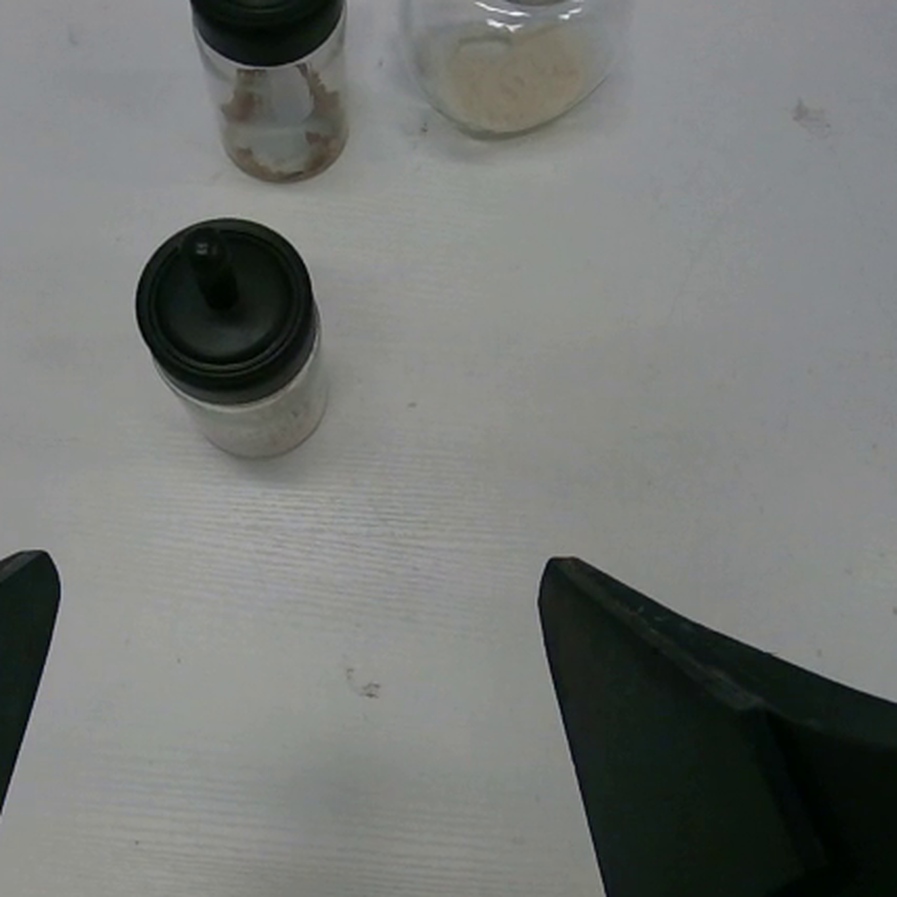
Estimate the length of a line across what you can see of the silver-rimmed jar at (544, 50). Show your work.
Physical size ≈ 9.8 cm
Edge pixels: (408, 50), (619, 50)
Apparent size = 619 - 408 = 211 px
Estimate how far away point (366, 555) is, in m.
0.366
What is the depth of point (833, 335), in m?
0.379
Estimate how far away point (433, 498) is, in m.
0.370
